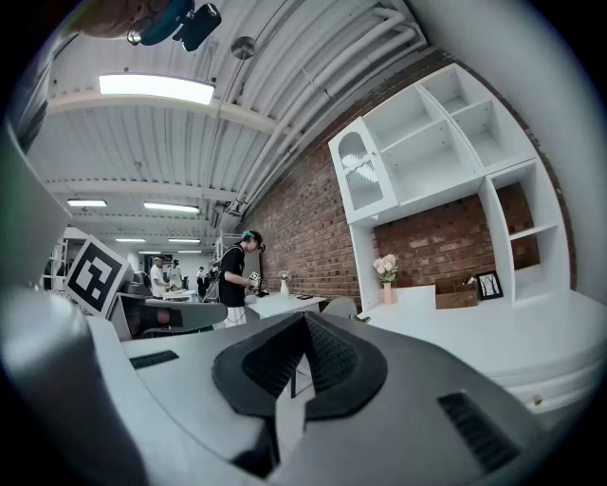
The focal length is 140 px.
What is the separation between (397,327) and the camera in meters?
0.487

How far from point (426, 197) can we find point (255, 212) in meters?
2.940

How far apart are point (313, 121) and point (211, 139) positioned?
1445 mm

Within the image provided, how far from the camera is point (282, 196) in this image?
2.070m

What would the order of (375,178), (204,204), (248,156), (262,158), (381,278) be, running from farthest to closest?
1. (204,204)
2. (248,156)
3. (262,158)
4. (381,278)
5. (375,178)

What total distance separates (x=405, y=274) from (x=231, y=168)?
291.1cm

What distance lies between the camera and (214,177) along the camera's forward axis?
2410 mm

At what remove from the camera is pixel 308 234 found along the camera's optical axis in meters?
1.592

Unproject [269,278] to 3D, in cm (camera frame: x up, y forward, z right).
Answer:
(-62.3, 233.5, -58.4)

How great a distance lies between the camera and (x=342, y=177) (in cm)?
83.8

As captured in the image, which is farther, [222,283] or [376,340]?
[222,283]

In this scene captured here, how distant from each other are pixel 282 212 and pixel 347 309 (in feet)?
5.134

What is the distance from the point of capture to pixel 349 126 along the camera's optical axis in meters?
0.782

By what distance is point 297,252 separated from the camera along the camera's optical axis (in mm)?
1747

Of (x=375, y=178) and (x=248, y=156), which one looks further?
(x=248, y=156)

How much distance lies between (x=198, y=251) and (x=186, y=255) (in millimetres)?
546

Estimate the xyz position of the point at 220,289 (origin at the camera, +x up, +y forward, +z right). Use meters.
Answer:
(-0.480, 1.293, -0.851)

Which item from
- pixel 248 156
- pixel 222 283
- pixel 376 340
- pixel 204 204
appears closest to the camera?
pixel 376 340

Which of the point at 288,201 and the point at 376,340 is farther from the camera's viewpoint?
the point at 288,201

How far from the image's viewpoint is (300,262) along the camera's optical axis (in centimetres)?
170.6

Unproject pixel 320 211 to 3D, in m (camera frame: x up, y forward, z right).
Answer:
(0.315, 1.456, 0.161)

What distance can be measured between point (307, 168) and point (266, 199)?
1154 mm

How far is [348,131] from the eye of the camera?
0.790 metres
